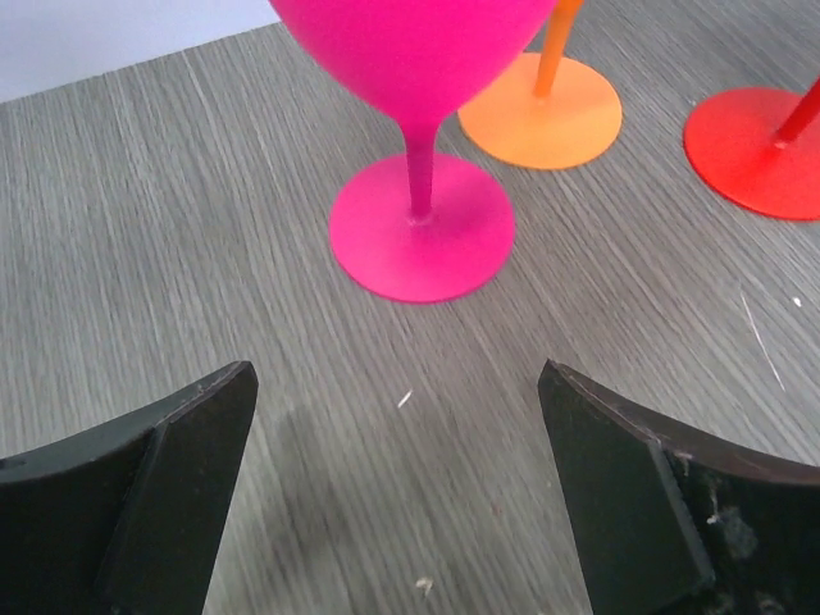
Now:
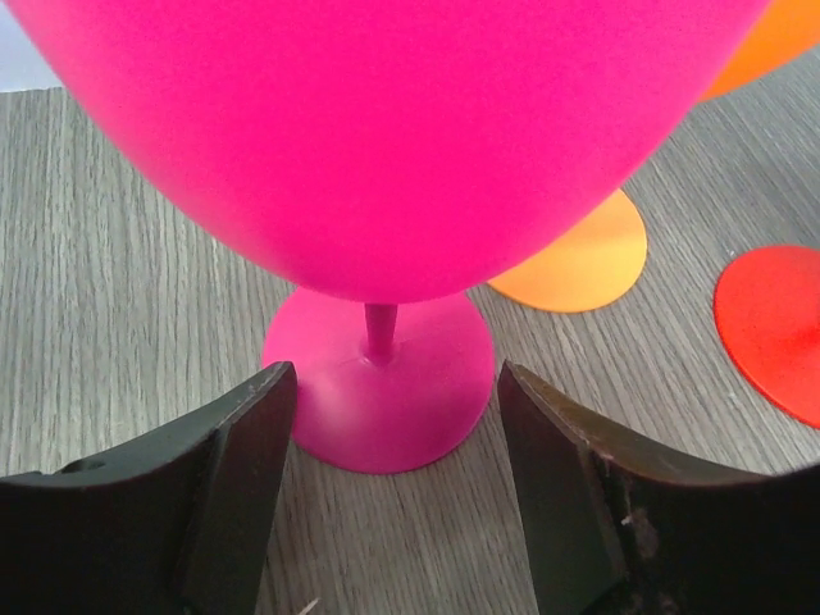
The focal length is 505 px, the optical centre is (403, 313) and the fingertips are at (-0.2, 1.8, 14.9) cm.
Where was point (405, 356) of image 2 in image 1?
[443, 215]
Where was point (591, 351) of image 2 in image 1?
[588, 193]
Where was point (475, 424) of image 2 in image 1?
[507, 258]
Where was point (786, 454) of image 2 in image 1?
[756, 241]
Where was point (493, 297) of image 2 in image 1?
[503, 167]
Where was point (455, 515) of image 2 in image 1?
[504, 322]
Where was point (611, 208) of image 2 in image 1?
[586, 84]
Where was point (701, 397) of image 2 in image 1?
[683, 212]
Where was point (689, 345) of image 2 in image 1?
[668, 176]
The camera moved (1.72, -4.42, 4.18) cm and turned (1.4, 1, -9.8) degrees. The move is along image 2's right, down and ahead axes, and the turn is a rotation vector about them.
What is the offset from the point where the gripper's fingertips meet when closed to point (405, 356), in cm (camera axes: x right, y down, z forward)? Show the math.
In image 1: (443, 215)
Lens distortion: small
Corrected for the turn = (443, 215) rotated by (-1.4, -1, 9.8) degrees = (449, 235)
Disparity in y = 235 - 356 = -121 px
Pixels from centre = 235 - 313 = -78 px
Depth = (focal length * move down - pixels from centre * move ahead) / disparity = (505 * (-4.42) - (-78) * 4.18) / (-121) = (-2232.1 - (-326.04)) / (-121) = -1906.06 / (-121) = 15.8 cm
Right of the camera = (x - centre x) * depth / focal length = (405 - 403) * 15.8 / 505 = 0.1 cm
Down from the camera = (y - centre y) * depth / focal length = (356 - 313) * 15.8 / 505 = 1.3 cm
Offset = (right, down, depth) - fingertips = (0.1, 1.3, 15.8) - (-0.2, 1.8, 14.9) = (0.3, -0.5, 0.9) cm
Would closing now pinch that exact spot? maybe
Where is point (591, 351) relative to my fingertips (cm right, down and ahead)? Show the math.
In image 1: (588, 193)
Lens distortion: small
Corrected for the turn = (588, 193) rotated by (-1.4, -1, 9.8) degrees = (594, 239)
Disparity in y = 239 - 351 = -112 px
Pixels from centre = 239 - 313 = -74 px
Depth = (focal length * move down - pixels from centre * move ahead) / disparity = (505 * (-4.42) - (-74) * 4.18) / (-112) = (-2232.1 - (-309.32)) / (-112) = -1922.78 / (-112) = 17.2 cm
Right of the camera = (x - centre x) * depth / focal length = (591 - 403) * 17.2 / 505 = 6.4 cm
Down from the camera = (y - centre y) * depth / focal length = (351 - 313) * 17.2 / 505 = 1.3 cm
Offset = (right, down, depth) - fingertips = (6.4, 1.3, 17.2) - (-0.2, 1.8, 14.9) = (6.6, -0.5, 2.3) cm
Would closing now pinch that exact spot? no
